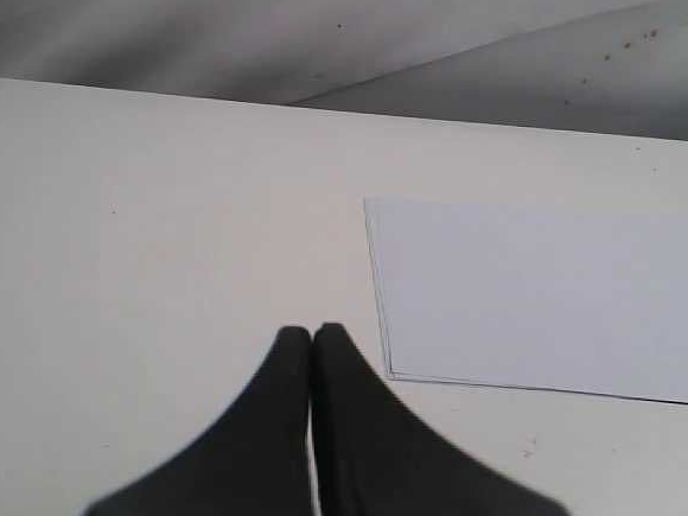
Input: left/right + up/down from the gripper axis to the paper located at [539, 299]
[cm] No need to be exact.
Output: Right by 16cm; down by 12cm.
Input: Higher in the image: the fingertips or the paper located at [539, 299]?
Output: The paper located at [539, 299].
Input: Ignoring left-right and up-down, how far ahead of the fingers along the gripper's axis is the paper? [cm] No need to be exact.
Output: 28cm.
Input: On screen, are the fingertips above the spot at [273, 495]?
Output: Yes.
